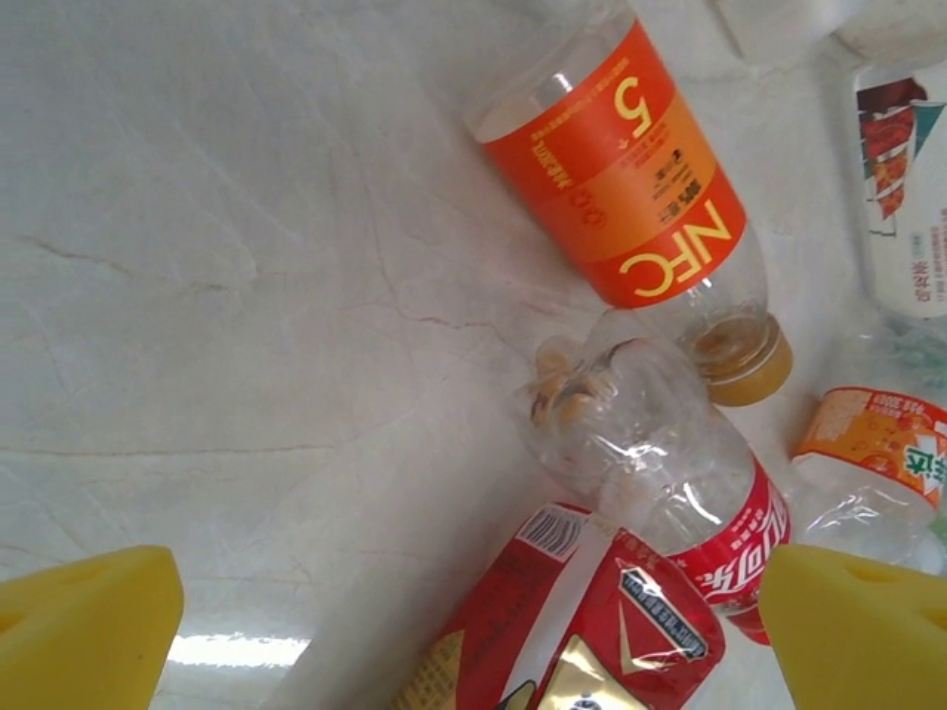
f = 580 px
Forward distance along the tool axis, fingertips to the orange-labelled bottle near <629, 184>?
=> 10.5 cm
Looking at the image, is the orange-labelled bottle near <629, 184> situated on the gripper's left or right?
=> right
